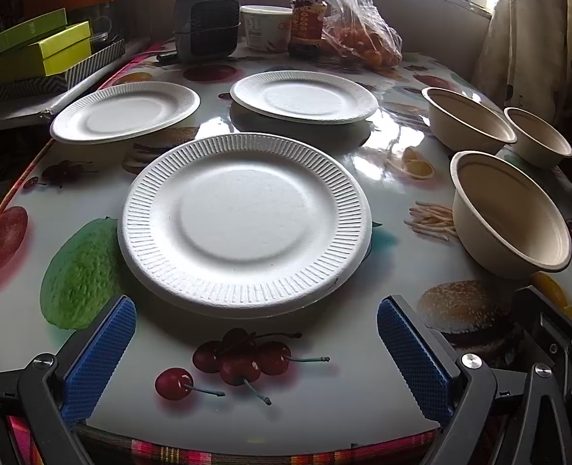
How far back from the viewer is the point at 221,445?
0.362 feet

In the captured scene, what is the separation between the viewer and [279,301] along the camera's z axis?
5.92 inches

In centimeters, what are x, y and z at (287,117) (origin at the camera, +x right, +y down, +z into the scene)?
(0.3, -10.9, 27.1)

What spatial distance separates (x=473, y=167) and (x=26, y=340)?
355 mm

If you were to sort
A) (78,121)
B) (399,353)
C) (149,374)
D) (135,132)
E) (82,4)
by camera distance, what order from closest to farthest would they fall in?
(399,353)
(149,374)
(135,132)
(78,121)
(82,4)

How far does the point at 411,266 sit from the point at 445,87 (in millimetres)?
490

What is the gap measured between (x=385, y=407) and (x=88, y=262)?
197 mm

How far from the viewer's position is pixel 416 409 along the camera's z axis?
127 millimetres

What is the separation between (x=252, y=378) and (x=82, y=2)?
29.74 inches

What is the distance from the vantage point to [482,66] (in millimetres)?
657

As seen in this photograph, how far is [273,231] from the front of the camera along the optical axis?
19.9 cm

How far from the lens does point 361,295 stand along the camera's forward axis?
0.173m

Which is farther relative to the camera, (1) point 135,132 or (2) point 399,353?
(1) point 135,132

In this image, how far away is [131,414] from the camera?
112mm

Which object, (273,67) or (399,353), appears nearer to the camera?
(399,353)

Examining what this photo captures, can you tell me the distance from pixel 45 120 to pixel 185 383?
45.0cm

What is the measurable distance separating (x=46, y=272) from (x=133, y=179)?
4.21 inches

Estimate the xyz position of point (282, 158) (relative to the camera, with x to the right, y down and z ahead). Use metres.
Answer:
(-0.003, -0.062, 0.247)

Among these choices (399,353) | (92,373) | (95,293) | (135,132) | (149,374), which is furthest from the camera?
(135,132)

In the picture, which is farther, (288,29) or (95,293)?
(288,29)

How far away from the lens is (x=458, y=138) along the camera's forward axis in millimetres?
266

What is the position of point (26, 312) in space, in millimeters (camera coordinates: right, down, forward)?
(-162, 56, 132)

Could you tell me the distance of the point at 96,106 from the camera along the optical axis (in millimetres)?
290
